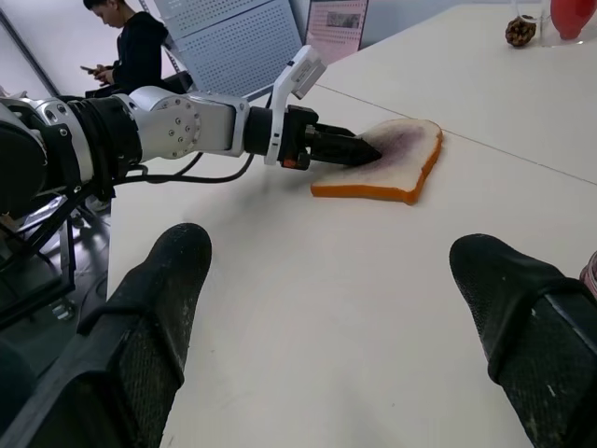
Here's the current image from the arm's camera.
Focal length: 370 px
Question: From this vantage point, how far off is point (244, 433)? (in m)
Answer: About 0.214 meters from the camera.

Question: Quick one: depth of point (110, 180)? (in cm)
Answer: Around 31.1 centimeters.

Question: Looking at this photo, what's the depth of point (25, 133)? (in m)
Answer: Its depth is about 0.246 meters.

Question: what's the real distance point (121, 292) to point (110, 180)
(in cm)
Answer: roughly 27.5 centimeters

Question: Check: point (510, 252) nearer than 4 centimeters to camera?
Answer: No.

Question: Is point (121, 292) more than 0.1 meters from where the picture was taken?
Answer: No.

